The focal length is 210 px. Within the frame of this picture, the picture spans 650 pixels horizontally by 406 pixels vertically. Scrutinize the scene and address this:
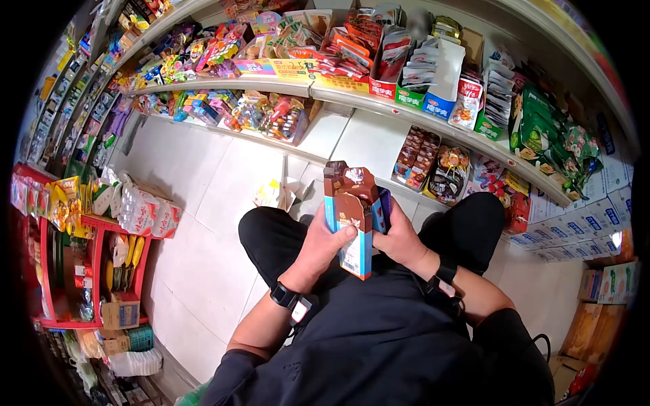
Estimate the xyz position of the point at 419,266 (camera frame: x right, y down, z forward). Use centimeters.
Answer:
(15.5, 10.3, 32.5)

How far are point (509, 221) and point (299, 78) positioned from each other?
947mm

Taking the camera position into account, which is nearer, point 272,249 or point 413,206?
point 272,249

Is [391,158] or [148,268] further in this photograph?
[148,268]

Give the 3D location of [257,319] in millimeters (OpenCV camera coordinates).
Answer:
(-132, 205, 323)

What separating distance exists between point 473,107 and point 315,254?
0.48 m

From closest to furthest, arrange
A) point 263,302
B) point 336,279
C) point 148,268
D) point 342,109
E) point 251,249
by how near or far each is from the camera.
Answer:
point 263,302 → point 336,279 → point 251,249 → point 342,109 → point 148,268

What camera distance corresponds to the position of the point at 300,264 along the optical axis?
13.60 inches

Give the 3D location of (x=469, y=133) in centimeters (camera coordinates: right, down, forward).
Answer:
(34.5, -18.1, 40.5)

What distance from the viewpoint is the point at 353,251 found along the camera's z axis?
1.125 ft

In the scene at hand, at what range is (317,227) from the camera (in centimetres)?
35.8

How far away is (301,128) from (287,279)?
73.6 centimetres

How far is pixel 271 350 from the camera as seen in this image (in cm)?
29.8

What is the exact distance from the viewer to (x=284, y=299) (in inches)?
13.23

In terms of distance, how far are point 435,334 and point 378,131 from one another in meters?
0.77

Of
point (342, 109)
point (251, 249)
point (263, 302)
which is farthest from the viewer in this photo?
point (342, 109)

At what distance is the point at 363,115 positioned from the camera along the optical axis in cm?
85.8

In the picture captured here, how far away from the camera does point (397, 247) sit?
0.32m

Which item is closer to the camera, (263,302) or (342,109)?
(263,302)

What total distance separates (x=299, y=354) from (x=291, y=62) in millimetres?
639

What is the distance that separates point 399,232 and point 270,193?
814 mm

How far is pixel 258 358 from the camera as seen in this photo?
25.6 centimetres

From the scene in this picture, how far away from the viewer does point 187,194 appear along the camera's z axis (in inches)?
47.65
